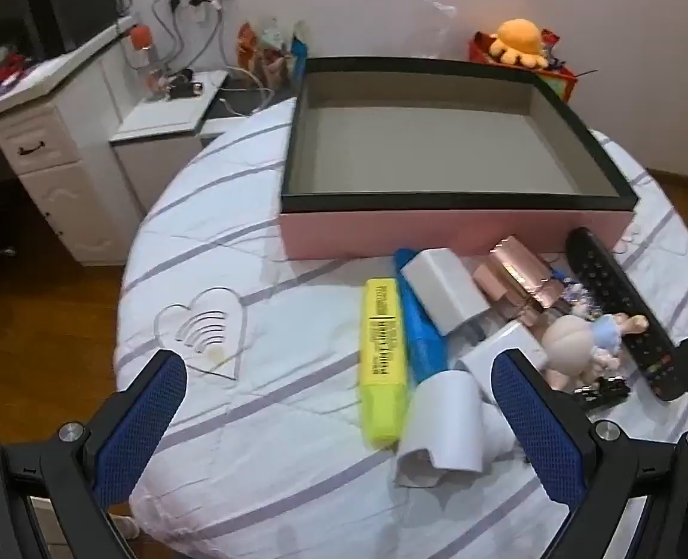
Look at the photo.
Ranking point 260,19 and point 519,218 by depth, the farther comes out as point 260,19.
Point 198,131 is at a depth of 91.1 cm.
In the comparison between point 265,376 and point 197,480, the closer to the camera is point 197,480.
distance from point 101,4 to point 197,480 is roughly 126.5 cm
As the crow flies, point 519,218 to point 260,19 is 113.7 cm.
